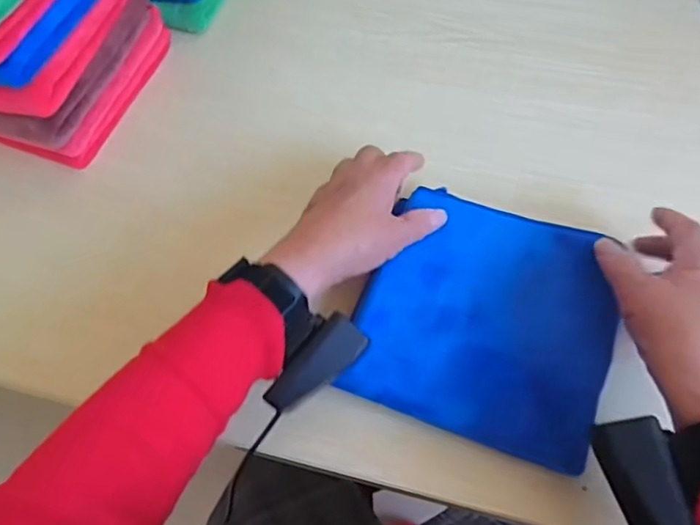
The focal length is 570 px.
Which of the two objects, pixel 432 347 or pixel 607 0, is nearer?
pixel 432 347

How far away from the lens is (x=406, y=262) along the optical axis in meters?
0.416

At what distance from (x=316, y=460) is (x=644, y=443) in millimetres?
203

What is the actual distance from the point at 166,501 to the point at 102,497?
0.116 ft

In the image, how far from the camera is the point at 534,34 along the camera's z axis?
0.600m

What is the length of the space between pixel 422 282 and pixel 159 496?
21.9cm

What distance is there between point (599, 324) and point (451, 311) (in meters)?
0.098

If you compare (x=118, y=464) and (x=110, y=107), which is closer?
(x=118, y=464)

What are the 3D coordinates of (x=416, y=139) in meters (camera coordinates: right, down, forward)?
(0.062, -0.115, 0.541)

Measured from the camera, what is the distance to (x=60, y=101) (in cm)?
44.0

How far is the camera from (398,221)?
1.291 feet

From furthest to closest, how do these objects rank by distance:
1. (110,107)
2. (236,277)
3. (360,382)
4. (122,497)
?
(110,107), (360,382), (236,277), (122,497)

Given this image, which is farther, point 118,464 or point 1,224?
point 1,224

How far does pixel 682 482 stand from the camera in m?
0.296

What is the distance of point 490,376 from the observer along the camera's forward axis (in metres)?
0.386

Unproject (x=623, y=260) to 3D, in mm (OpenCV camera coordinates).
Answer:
(175, -1, 376)

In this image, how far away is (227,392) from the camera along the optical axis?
12.86 inches

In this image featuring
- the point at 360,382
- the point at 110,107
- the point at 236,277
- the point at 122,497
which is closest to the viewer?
the point at 122,497

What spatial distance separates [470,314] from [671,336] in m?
0.122

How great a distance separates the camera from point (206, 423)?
12.55 inches

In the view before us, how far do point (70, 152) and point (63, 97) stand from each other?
51 millimetres

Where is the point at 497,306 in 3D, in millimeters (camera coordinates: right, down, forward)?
(103, 31, 407)

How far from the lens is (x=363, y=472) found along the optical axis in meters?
0.400
